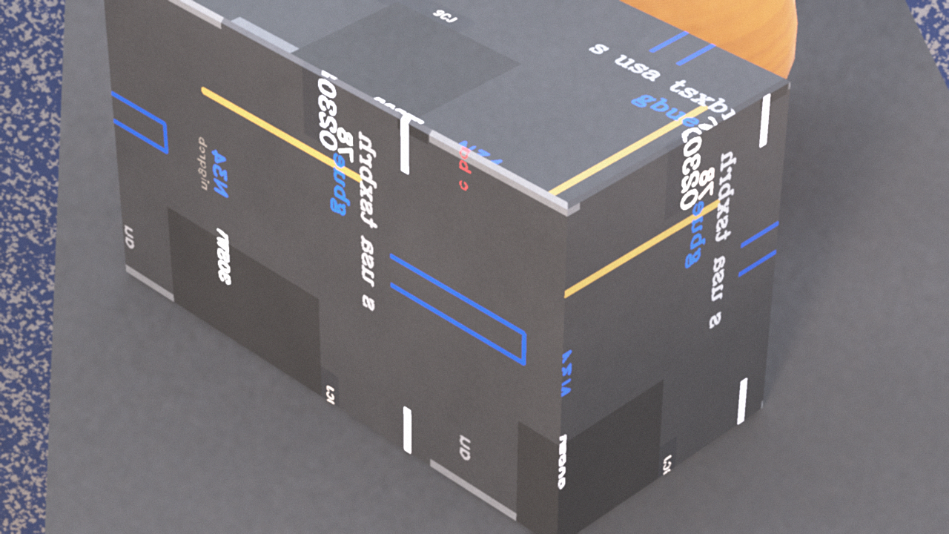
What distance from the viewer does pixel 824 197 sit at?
62.3 cm

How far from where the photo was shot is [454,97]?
0.505 meters

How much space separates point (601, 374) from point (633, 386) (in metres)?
0.012

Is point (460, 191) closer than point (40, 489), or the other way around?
point (460, 191)

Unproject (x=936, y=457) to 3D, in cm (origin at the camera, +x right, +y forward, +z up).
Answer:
(9.4, 54.5, -3.9)

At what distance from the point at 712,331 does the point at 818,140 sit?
127mm

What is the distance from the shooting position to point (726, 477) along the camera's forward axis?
0.539m

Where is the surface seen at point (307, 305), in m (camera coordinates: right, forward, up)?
(-0.034, 0.549, -0.008)

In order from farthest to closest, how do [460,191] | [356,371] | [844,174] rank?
[844,174] > [356,371] > [460,191]

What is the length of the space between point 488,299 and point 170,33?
0.304ft

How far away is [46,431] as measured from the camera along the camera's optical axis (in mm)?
1237

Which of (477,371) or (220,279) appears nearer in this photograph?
(477,371)

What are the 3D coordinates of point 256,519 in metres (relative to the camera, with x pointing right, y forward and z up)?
(-0.043, 0.528, -0.050)

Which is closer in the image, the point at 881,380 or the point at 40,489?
the point at 881,380

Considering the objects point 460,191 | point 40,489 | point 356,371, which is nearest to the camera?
point 460,191

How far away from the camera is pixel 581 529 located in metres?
0.524

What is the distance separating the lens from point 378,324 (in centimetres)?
53.3

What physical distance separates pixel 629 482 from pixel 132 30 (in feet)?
0.453

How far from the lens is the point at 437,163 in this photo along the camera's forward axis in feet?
1.631

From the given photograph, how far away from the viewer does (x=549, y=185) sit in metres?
0.480

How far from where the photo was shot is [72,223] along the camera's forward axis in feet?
2.009

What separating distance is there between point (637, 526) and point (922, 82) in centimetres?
18.7

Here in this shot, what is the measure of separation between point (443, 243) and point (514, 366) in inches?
1.05
